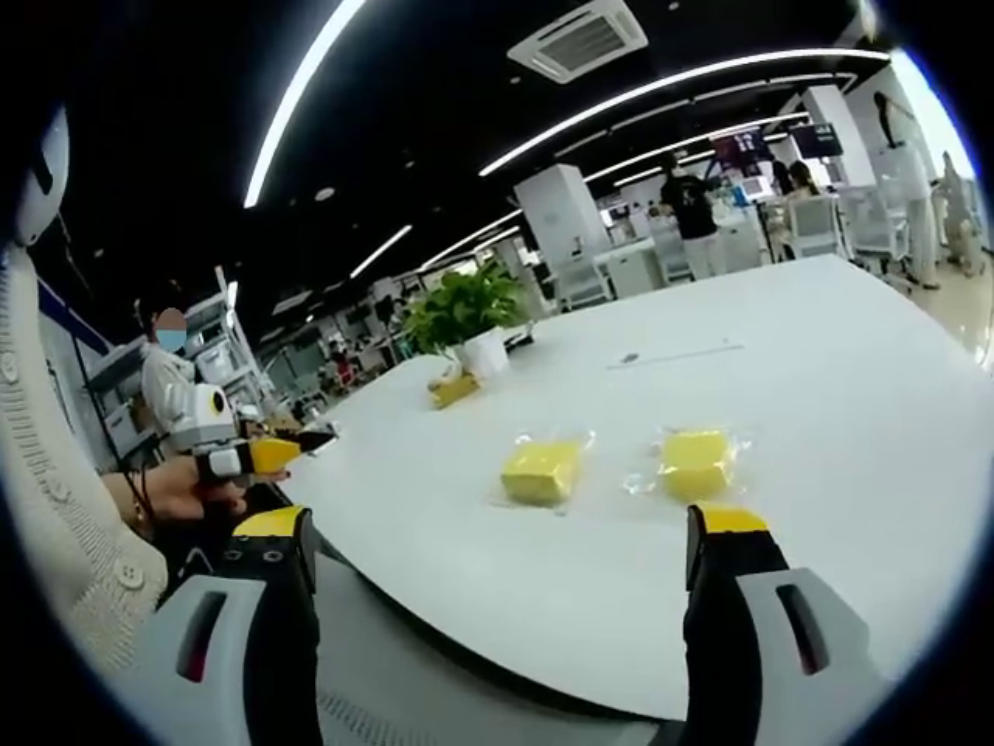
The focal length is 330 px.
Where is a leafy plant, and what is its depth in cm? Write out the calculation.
Location: (471, 303)
Edges: (405, 326), (518, 285)
Span in pixels = √((518 − 405)² + (326 − 285)²) = 120 px
Actual span ≈ 35.3 cm
Distance = focal length × actual span / span in pixels = 330 × 35.3 / 120 = 97.1 cm
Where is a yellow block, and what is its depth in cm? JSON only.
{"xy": [539, 470], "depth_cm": 37.4}
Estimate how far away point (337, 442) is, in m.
1.024
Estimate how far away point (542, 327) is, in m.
1.311
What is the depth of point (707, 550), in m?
0.066
